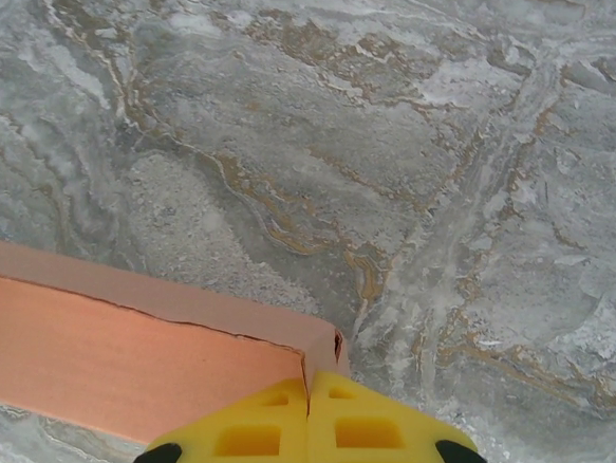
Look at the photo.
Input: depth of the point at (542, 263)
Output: Close to 0.209 meters.
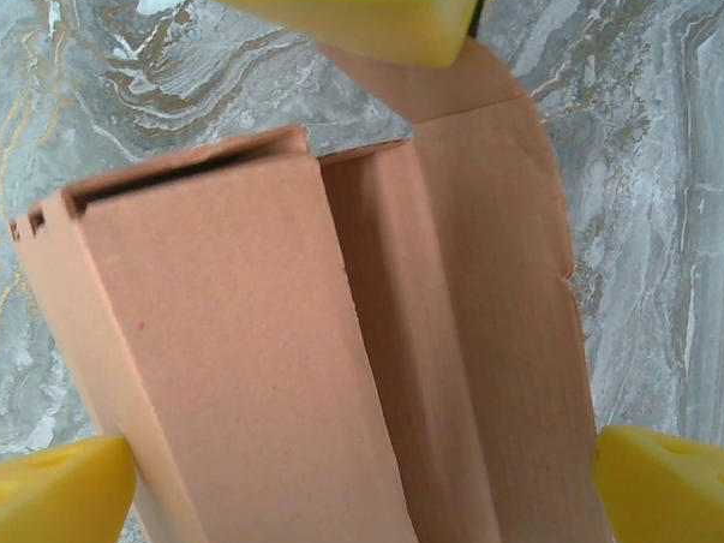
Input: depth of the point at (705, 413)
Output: Close to 0.300 meters.
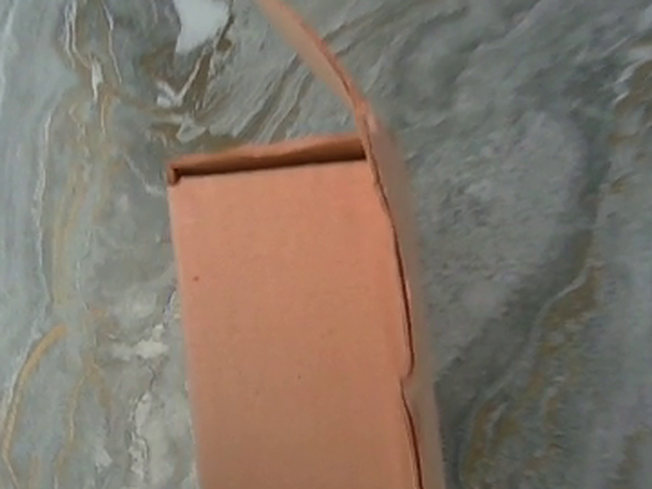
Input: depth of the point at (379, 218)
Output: Close to 0.123 meters.
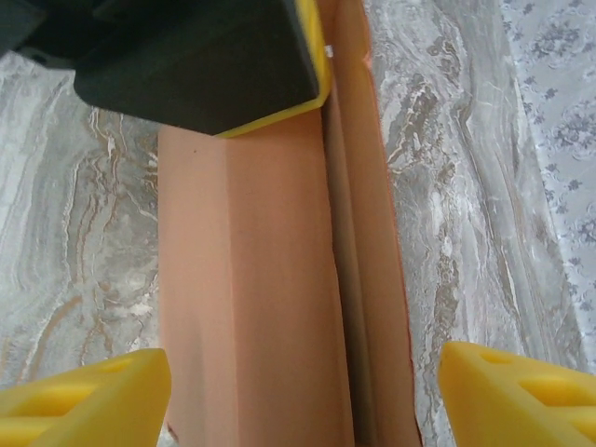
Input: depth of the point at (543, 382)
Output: Close to 0.071 meters.
